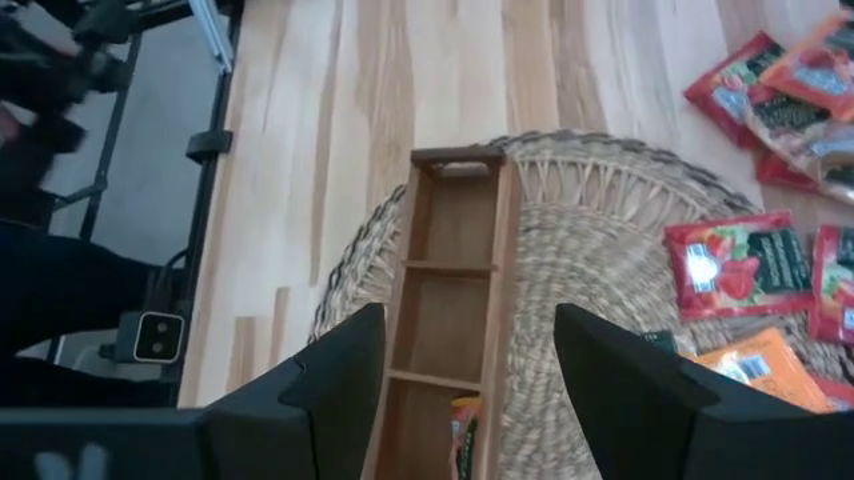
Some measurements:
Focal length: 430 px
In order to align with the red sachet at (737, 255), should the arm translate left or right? right
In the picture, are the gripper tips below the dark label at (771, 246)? yes
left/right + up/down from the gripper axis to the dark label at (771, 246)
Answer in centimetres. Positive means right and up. (21.7, -4.7)
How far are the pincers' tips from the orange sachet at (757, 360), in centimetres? 25.3
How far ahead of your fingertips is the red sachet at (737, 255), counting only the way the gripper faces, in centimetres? 17.2
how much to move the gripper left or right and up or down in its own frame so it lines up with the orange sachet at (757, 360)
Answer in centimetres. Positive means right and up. (19.2, -10.5)
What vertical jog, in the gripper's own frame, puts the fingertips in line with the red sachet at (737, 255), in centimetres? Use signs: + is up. -5.4
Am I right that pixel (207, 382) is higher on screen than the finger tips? no
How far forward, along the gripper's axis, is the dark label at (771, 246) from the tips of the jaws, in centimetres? 17.1
